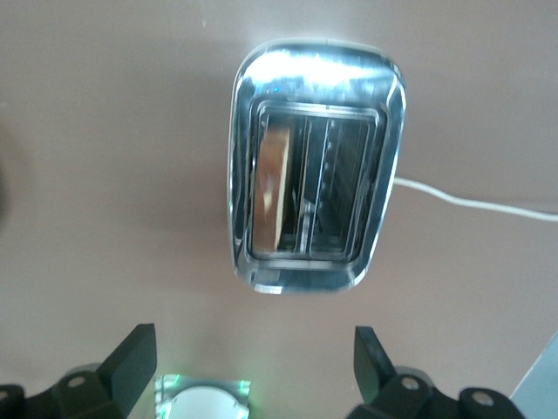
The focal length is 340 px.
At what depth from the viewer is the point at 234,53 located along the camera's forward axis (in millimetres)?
433

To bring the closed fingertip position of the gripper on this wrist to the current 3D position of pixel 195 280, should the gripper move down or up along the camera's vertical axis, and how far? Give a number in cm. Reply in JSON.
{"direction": "down", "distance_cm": 6.1}

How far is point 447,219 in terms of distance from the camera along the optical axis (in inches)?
21.41

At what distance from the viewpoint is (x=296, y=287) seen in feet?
1.191

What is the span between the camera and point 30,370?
0.670 m

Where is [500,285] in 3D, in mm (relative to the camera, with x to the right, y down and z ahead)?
(395, 135, 604)

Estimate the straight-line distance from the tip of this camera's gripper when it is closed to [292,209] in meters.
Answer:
0.184

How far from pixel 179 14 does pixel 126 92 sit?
0.123 meters

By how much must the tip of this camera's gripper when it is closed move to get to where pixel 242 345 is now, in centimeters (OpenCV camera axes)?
(-6.4, 20.1, 48.9)

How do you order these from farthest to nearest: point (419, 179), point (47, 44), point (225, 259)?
point (225, 259) → point (419, 179) → point (47, 44)

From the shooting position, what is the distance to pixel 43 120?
0.462m

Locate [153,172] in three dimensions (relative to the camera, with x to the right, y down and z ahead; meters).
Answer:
(-0.190, -0.057, 0.498)

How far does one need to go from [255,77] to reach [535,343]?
75.8 cm

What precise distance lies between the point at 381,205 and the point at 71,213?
469 millimetres

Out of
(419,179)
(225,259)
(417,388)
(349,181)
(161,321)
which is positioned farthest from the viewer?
(161,321)

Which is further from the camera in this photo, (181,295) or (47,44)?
(181,295)

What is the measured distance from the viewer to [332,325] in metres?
0.637

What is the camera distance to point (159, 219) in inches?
20.95

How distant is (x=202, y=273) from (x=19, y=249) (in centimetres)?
30.0

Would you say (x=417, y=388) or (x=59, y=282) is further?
(x=59, y=282)

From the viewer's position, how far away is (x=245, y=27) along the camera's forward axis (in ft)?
1.378

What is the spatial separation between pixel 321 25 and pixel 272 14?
6.2cm

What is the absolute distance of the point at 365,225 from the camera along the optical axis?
0.338 m

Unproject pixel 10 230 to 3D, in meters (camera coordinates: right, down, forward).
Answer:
(-0.432, 0.032, 0.534)

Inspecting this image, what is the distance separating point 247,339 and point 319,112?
1.635ft

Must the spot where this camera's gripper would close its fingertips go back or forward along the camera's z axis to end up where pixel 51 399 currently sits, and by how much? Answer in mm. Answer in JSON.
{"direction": "back", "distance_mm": 64}

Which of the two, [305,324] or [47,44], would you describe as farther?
[305,324]
